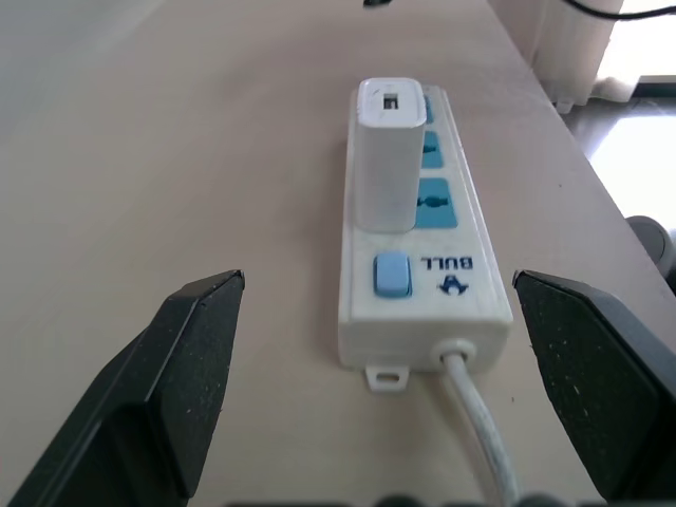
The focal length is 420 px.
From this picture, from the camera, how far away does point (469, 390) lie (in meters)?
0.129

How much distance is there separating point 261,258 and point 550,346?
0.137m

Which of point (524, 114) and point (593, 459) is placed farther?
point (524, 114)

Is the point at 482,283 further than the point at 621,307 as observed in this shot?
Yes

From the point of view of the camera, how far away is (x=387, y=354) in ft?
0.465

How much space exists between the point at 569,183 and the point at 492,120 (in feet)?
0.239

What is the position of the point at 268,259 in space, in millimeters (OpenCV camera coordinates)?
(-32, 2, 195)

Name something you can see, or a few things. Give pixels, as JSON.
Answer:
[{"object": "thin white cord", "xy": [482, 433]}]

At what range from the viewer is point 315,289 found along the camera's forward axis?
18.1 cm

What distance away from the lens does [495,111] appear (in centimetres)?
28.3

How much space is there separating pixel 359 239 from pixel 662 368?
105 millimetres

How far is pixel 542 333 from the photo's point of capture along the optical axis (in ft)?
0.295

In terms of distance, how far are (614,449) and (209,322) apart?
72 millimetres

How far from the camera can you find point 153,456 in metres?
0.064

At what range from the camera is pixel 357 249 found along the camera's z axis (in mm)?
151

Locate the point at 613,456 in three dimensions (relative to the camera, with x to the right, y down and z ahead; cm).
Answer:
(4.4, 3.2, 6.6)

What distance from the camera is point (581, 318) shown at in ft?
0.246

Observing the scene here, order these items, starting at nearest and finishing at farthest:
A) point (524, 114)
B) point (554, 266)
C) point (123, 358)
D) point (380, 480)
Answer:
point (123, 358), point (380, 480), point (554, 266), point (524, 114)
